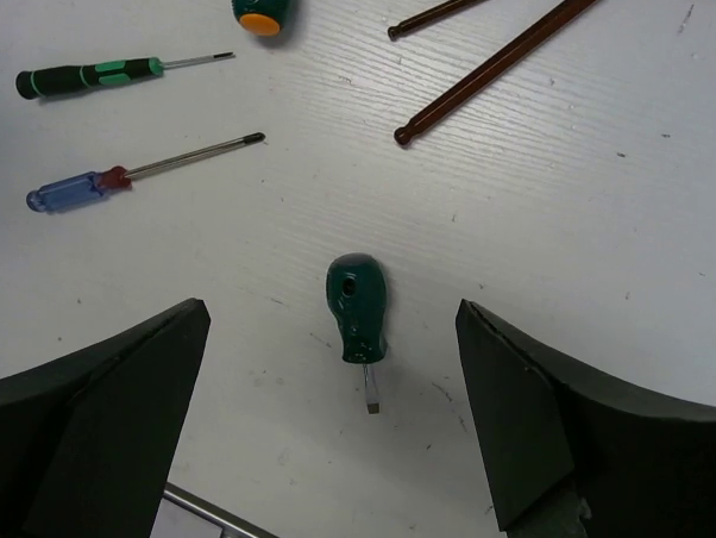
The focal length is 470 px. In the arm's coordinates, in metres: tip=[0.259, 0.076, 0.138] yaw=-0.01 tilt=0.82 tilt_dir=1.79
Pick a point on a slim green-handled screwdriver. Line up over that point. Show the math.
Slim green-handled screwdriver: pixel (58, 80)
Going straight down, the gripper lands at: (386, 271)
Offset right in the image ≈ -0.213 m
Offset up in the image ≈ 0.115 m
Image right, in the arm's axes = (cos(yaw), sin(yaw)) = (cos(-0.01), sin(-0.01)) = (1.000, -0.010)
Image up, in the arm's axes = (-sin(yaw), cos(yaw)) = (0.010, 1.000)
Move = offset right · image right + offset up · image up = -0.213 · (1.000, -0.010) + 0.115 · (0.010, 1.000) = (-0.212, 0.117) m
New position = tip + move = (0.259, 0.076) + (-0.212, 0.117) = (0.047, 0.193) m
Length of the move = √((-0.212)² + 0.117²) = 0.242 m
Lined up before the move (within 0.02 m)? 0.242 ≥ 0.02, so no
